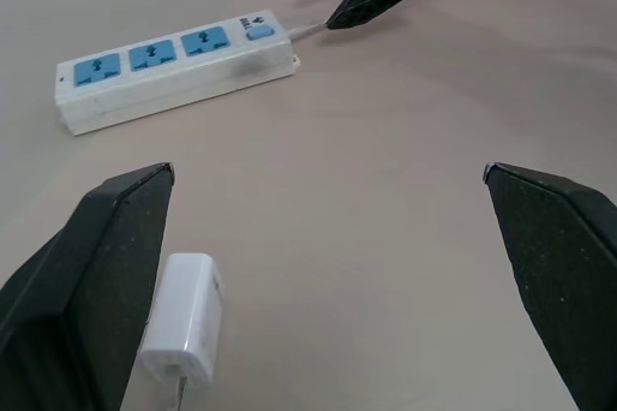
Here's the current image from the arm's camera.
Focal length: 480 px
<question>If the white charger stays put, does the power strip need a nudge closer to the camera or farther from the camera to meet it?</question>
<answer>Closer.</answer>
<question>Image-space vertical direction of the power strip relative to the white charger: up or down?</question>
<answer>Up.</answer>
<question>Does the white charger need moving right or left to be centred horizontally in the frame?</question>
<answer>Right.</answer>
